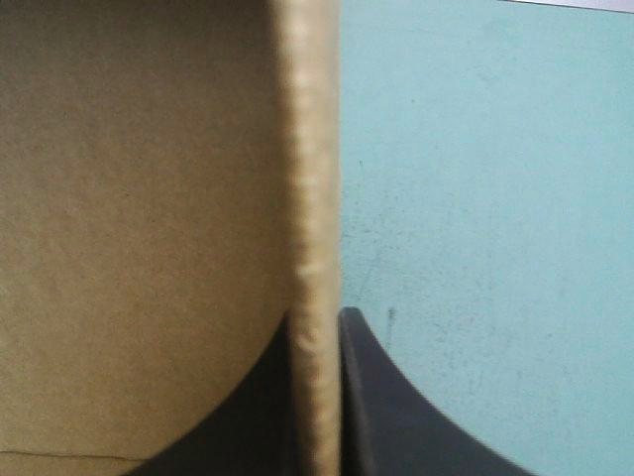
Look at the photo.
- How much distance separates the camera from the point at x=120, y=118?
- 14.4 centimeters
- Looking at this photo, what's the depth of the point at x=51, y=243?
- 15.4 centimeters
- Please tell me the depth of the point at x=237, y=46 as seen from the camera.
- 13.7 centimeters
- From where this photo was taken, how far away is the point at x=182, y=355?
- 16.0 centimeters
